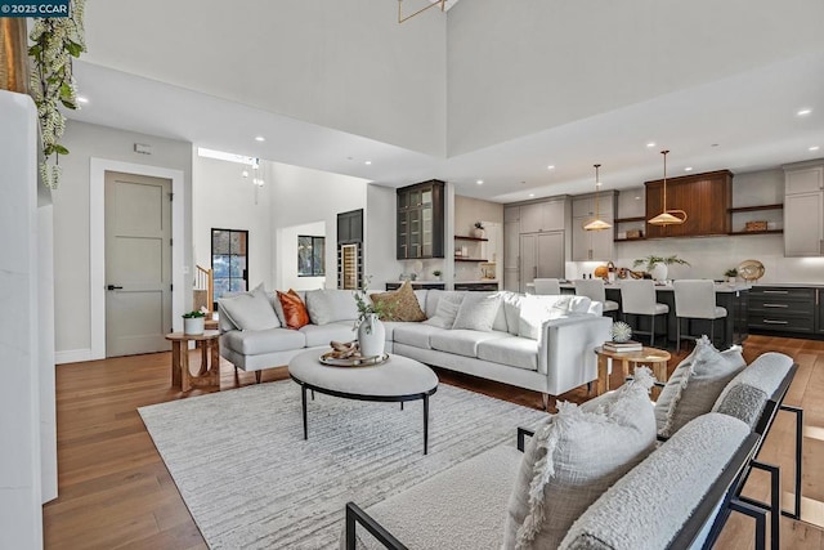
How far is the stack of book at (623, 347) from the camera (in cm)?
315.0
